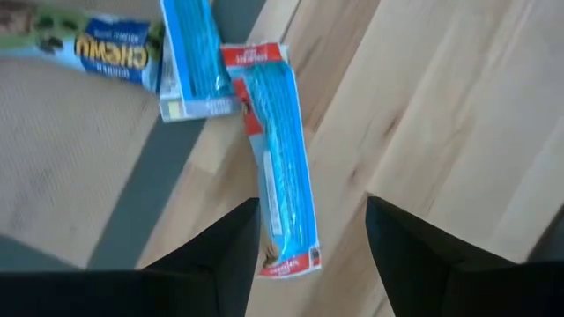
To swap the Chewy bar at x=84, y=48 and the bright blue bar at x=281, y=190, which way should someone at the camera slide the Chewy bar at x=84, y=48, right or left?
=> right
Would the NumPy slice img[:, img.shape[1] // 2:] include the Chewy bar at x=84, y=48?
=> no
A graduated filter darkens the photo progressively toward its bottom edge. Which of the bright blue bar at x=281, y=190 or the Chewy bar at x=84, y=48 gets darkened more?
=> the bright blue bar
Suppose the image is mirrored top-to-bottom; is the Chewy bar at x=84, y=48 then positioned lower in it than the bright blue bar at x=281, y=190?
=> yes
